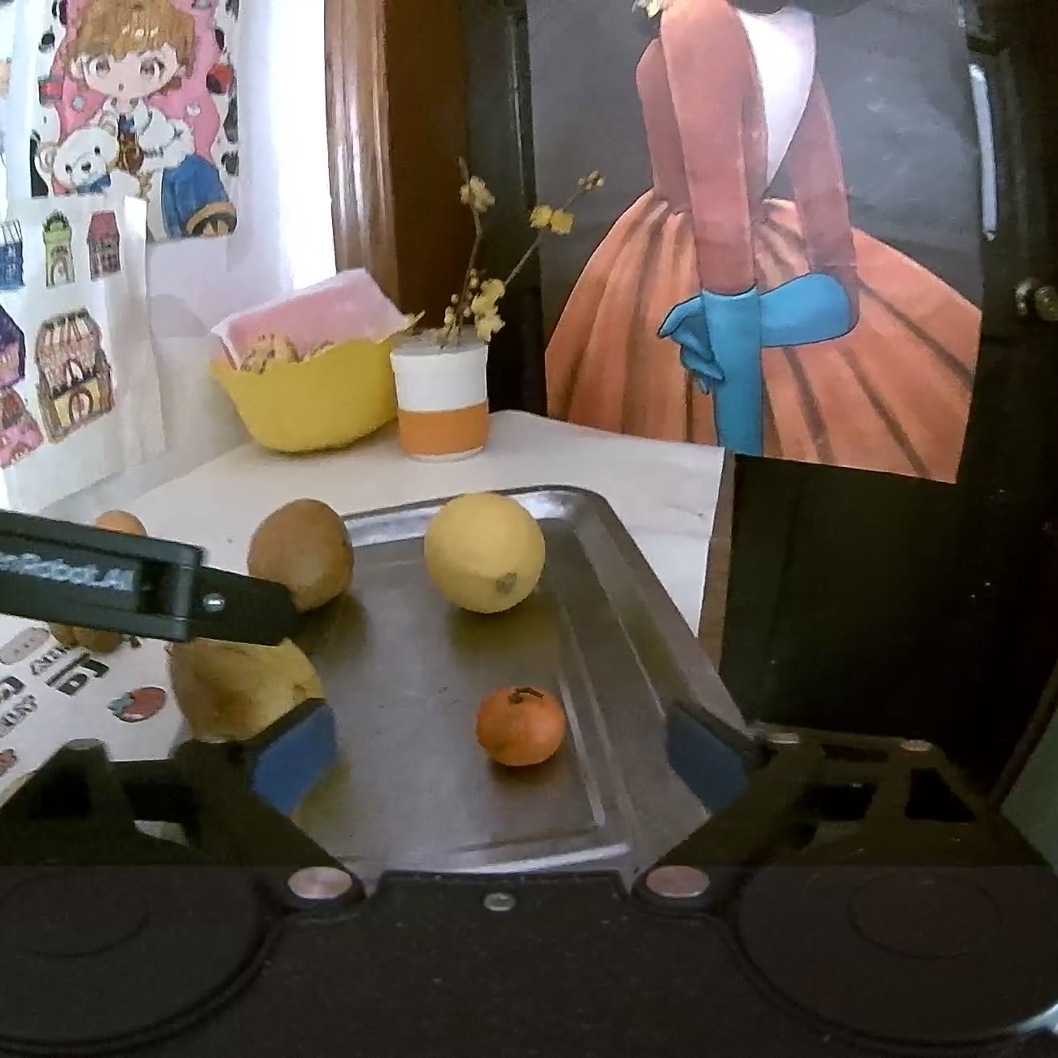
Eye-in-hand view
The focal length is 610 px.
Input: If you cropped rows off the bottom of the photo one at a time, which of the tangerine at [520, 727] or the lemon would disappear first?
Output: The tangerine
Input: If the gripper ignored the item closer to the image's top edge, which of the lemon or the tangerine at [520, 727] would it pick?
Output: The tangerine
